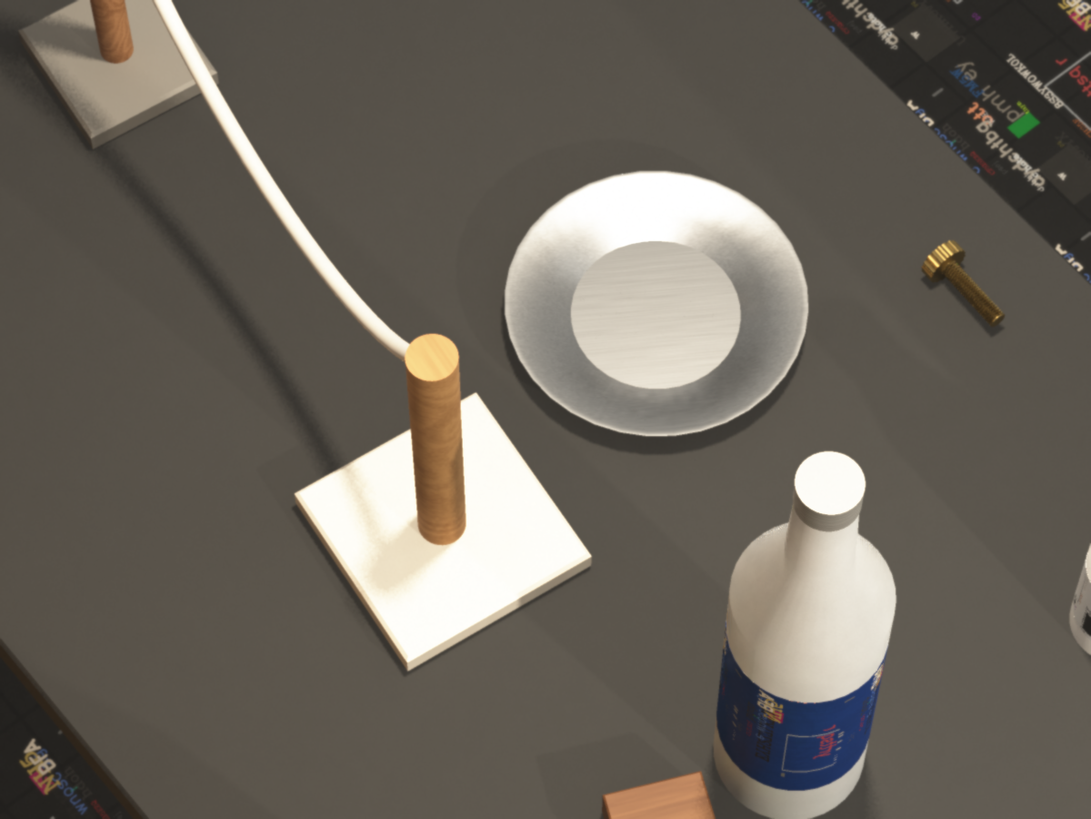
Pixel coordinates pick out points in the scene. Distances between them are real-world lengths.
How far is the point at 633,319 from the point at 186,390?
24.0 cm

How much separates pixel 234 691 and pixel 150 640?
0.052 m

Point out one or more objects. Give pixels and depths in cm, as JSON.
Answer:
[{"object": "bolt", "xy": [952, 270], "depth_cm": 191.6}, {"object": "bottle", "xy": [804, 651], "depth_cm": 161.7}]

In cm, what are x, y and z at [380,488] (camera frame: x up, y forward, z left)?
(-4.1, 185.8, 8.5)

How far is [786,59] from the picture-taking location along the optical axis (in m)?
1.997

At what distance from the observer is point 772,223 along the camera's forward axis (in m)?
1.927

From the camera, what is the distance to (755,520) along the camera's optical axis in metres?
1.866

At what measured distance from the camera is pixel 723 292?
1.924m

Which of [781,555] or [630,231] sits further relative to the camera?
[630,231]

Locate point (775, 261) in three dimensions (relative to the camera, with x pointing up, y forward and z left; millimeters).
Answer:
(79, 1920, -123)

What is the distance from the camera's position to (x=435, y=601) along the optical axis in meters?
1.828

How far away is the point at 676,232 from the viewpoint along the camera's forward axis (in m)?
1.938

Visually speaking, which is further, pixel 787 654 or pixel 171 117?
pixel 171 117

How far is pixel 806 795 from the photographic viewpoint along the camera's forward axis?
1.761m

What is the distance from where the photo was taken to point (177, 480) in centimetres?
187.7

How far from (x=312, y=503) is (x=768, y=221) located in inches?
11.49
